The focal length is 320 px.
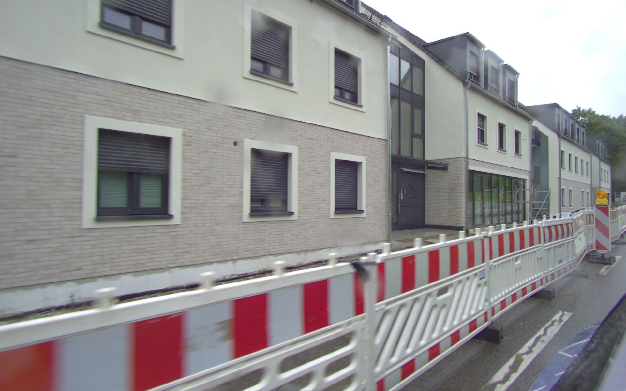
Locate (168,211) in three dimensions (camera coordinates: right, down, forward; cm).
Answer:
(-249, 34, 573)

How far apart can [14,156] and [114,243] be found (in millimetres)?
1702

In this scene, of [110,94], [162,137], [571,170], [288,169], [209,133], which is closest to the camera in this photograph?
[110,94]

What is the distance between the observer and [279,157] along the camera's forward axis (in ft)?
24.2

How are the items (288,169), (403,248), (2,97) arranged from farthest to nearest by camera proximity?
(403,248)
(288,169)
(2,97)

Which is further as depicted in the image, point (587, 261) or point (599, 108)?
point (599, 108)

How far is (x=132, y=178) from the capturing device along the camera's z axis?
5.47 metres

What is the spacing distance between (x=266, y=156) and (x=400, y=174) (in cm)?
785

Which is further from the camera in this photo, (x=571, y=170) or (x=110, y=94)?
(x=571, y=170)

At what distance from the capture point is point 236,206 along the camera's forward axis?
6478 mm

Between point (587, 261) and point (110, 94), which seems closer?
point (110, 94)

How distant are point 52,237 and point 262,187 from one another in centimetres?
366

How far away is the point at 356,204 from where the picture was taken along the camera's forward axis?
9.10 m

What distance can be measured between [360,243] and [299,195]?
99.6 inches

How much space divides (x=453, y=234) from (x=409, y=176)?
2892mm

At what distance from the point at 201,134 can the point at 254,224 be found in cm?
201

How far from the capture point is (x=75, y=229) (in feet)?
15.6

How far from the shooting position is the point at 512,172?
1700 centimetres

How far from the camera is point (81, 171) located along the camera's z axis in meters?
4.80

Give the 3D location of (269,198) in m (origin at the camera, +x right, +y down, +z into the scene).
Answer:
(-0.88, 0.15, 7.20)

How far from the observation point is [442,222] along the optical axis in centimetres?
1411

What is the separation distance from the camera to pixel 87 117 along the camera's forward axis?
4.85 m

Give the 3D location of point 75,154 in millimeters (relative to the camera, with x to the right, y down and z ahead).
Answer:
(-3429, -523, 4763)
